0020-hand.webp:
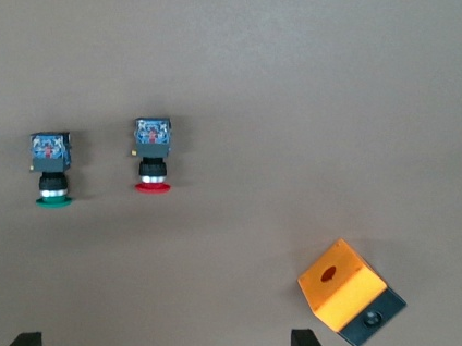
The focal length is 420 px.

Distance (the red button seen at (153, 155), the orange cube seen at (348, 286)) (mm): 235
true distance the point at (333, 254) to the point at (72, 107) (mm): 327
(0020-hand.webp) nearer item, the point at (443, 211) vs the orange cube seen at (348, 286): orange cube seen at (348, 286)
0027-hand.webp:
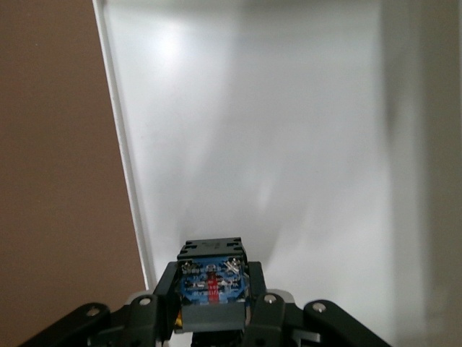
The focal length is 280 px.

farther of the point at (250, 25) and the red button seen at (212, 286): point at (250, 25)
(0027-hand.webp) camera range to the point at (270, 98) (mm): 166
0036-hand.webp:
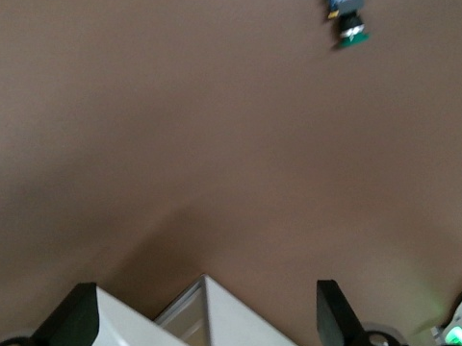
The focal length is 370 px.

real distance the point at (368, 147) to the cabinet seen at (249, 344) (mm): 316
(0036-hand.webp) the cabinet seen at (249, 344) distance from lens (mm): 503
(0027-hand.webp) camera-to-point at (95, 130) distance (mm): 301
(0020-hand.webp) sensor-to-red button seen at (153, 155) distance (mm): 426
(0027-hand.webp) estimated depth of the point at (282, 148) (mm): 171
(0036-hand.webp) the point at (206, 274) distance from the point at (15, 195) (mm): 290
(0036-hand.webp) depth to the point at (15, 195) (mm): 499
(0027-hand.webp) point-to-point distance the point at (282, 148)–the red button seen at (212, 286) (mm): 88
